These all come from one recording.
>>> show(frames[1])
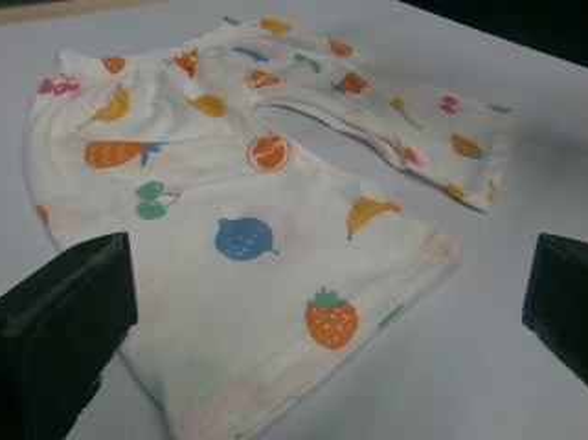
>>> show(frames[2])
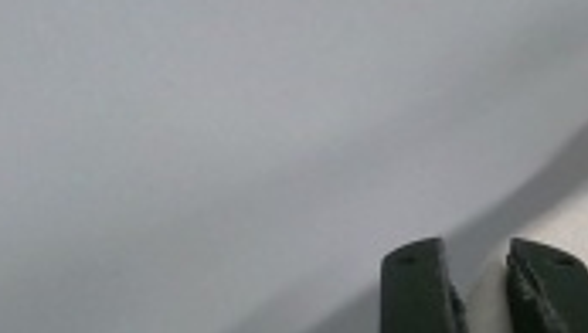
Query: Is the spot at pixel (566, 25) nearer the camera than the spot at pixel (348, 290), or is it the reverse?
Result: the spot at pixel (348, 290)
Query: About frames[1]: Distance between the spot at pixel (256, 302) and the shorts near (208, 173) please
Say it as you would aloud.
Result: nine centimetres
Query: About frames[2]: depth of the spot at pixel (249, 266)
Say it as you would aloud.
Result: fifteen centimetres
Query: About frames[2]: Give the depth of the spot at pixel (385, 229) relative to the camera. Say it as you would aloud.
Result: seventeen centimetres
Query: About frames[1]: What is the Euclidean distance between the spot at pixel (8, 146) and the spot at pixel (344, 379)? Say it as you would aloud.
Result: twenty-two centimetres
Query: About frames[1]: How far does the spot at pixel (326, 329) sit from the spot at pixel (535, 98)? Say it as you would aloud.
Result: thirty-five centimetres
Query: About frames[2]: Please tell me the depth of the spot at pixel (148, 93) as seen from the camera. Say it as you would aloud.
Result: eighteen centimetres
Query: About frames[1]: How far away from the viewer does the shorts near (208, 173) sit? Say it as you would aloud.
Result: twenty-three centimetres
